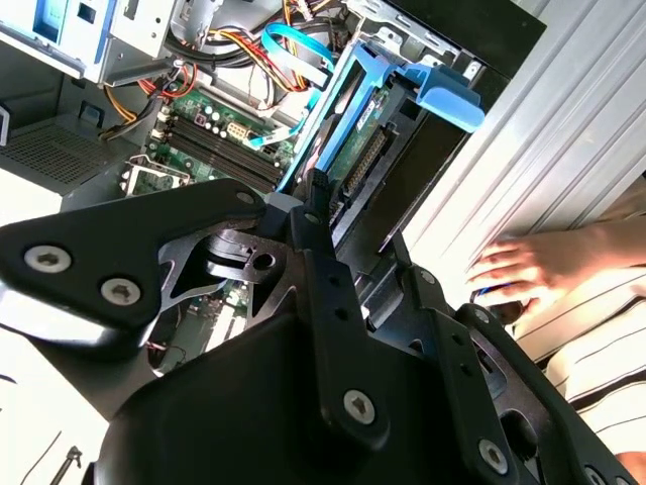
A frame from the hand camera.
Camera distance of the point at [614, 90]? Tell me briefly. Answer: That's 16.5 in.
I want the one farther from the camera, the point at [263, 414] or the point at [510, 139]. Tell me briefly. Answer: The point at [510, 139] is deeper.
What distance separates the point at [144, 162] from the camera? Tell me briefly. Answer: Maybe 17.6 in.
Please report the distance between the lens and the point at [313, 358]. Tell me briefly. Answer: That's 2.8 in.
